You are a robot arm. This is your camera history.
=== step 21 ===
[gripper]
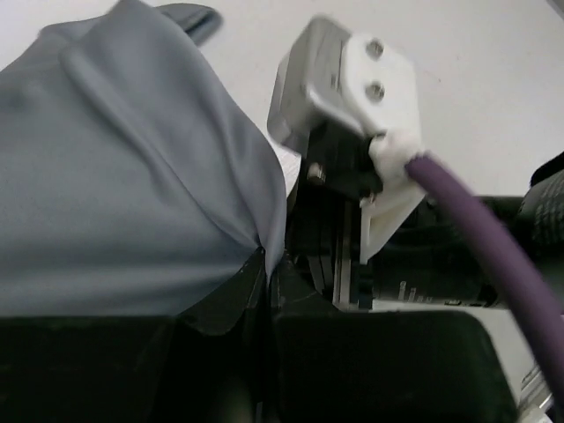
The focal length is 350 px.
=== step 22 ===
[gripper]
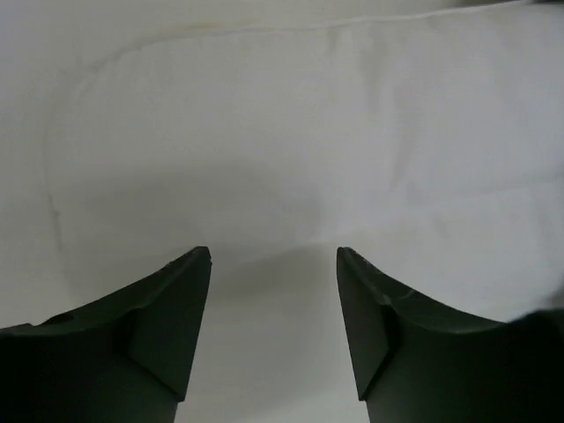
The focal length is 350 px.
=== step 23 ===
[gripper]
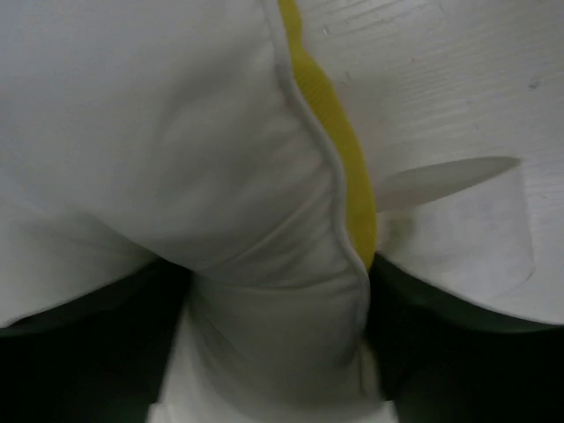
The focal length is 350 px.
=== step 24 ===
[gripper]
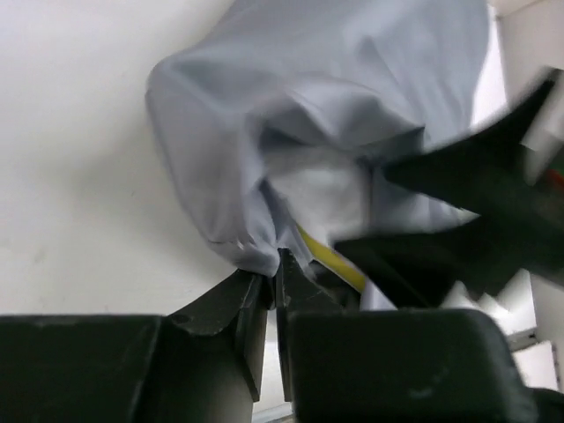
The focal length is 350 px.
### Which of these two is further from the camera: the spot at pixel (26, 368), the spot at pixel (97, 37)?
The spot at pixel (97, 37)

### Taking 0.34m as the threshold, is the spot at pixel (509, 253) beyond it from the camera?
No

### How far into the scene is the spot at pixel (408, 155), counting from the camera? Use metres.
0.267m

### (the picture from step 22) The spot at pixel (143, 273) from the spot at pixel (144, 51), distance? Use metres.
0.117m

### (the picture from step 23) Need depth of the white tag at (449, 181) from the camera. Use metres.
0.143m

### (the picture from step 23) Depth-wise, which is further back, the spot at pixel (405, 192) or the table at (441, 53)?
The spot at pixel (405, 192)

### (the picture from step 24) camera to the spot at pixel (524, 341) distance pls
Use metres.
0.652m

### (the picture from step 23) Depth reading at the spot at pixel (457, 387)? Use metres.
0.064m

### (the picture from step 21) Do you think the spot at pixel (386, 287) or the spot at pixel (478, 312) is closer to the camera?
The spot at pixel (386, 287)

